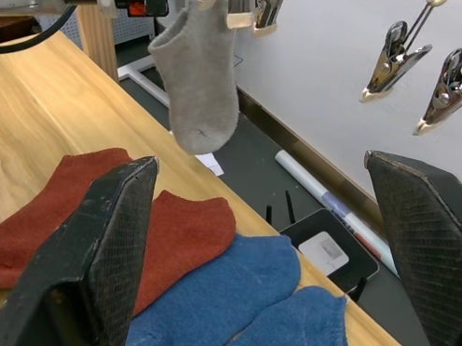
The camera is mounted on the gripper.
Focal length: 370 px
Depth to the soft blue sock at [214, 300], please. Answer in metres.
0.295
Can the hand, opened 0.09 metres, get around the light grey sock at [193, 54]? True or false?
True.
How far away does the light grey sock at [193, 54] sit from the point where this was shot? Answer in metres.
0.325
